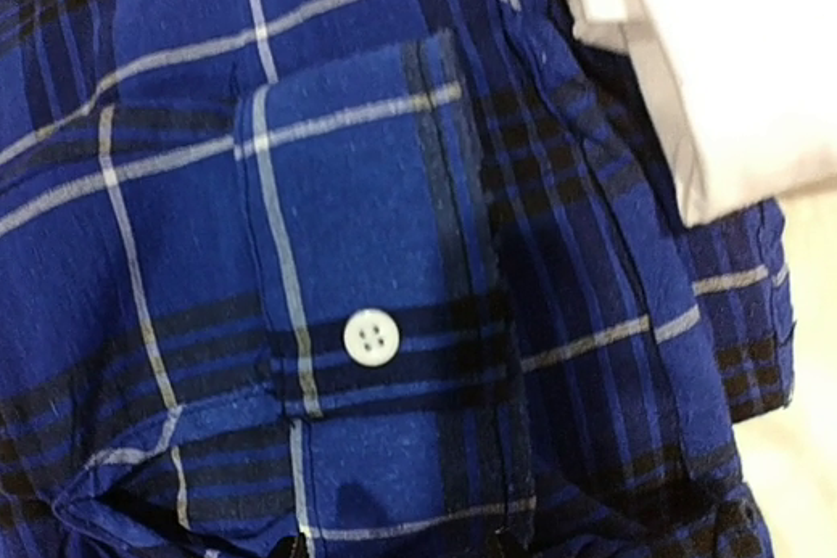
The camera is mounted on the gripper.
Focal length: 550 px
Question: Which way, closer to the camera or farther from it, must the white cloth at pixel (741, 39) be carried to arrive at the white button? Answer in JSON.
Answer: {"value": "farther"}

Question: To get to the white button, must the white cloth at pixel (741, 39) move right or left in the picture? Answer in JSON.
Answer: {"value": "left"}

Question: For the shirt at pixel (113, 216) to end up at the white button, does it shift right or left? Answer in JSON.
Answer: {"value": "right"}

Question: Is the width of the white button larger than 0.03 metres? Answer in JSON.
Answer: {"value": false}

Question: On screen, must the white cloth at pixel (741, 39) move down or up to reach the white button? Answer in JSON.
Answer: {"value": "down"}

